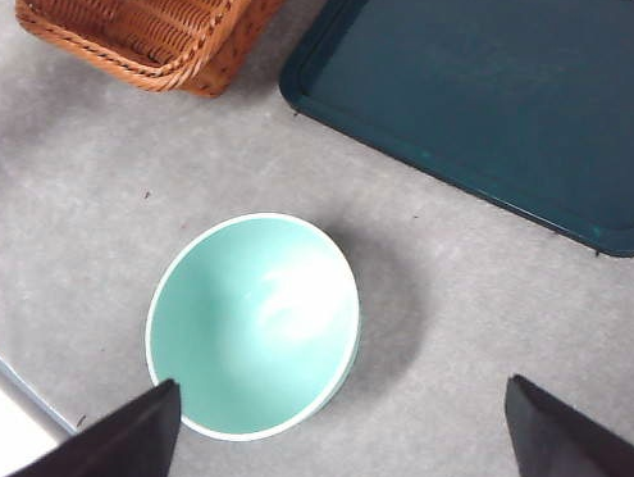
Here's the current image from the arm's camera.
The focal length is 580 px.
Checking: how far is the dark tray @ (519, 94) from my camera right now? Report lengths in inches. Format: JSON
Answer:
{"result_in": 14}
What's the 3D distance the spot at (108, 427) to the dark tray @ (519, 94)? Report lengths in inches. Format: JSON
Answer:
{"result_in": 13}
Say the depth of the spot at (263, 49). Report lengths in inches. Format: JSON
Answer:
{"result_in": 17}
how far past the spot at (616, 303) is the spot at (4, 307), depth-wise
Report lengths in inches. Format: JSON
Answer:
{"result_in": 5}
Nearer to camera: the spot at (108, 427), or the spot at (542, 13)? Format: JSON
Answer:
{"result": "spot at (108, 427)"}
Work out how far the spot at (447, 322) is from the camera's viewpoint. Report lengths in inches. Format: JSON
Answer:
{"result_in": 13}
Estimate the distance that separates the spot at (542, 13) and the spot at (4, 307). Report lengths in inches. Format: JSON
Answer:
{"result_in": 17}
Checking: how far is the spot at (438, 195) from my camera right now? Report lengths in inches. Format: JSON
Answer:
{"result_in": 14}
